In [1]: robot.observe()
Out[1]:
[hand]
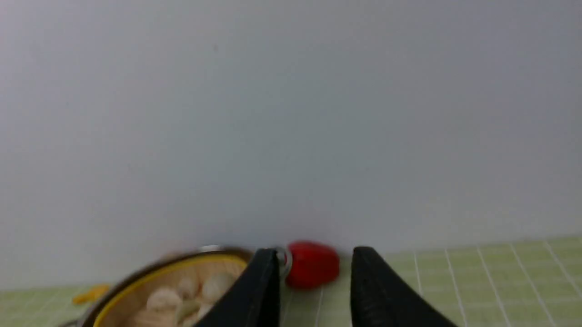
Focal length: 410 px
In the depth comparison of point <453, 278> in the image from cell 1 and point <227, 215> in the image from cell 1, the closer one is point <453, 278> in the image from cell 1.
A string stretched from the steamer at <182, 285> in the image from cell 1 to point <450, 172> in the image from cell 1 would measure 0.43m.
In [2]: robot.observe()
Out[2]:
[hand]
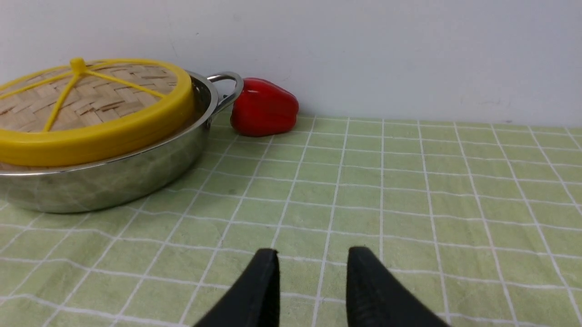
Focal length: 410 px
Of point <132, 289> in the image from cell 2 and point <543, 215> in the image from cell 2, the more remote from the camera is point <543, 215> in the image from cell 2.
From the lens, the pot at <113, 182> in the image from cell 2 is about 0.38m away.
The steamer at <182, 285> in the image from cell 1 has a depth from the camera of 0.63m.
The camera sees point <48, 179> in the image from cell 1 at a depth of 0.70m.
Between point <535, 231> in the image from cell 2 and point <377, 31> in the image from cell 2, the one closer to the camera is point <535, 231> in the image from cell 2.
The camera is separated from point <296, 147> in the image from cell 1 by 0.61m.
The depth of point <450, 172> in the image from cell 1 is 0.59m.
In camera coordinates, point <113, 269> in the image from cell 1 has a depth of 0.78m.
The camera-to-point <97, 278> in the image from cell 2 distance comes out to 0.33m.
